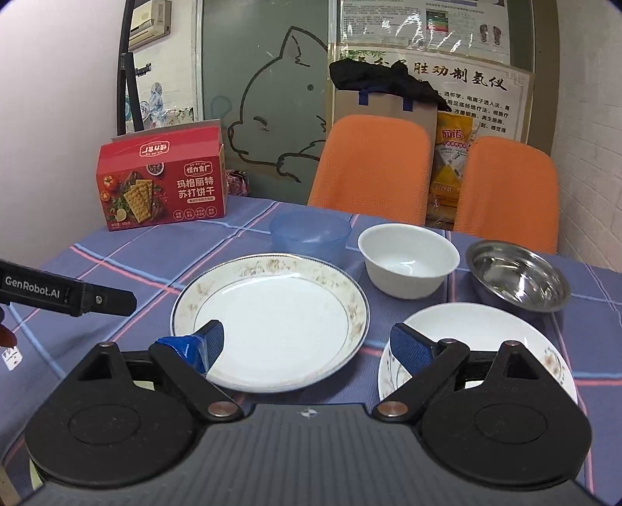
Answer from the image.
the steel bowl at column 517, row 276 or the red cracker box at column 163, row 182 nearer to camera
the steel bowl
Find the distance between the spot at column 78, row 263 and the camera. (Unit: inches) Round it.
13 inches
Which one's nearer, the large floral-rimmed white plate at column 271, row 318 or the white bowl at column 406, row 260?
the large floral-rimmed white plate
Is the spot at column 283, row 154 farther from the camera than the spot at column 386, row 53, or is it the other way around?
the spot at column 283, row 154
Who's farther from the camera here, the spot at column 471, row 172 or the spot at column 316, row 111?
the spot at column 316, row 111
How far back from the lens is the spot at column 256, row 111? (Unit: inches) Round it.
56 inches
